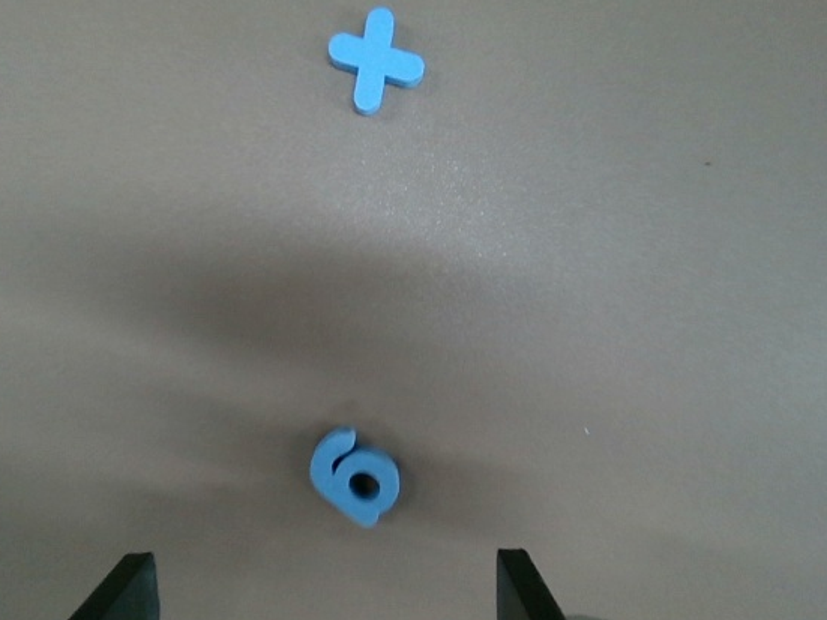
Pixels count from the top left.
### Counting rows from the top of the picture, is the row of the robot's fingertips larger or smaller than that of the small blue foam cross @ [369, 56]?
larger

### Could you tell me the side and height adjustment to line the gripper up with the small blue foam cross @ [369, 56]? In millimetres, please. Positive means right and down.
[13, -148]

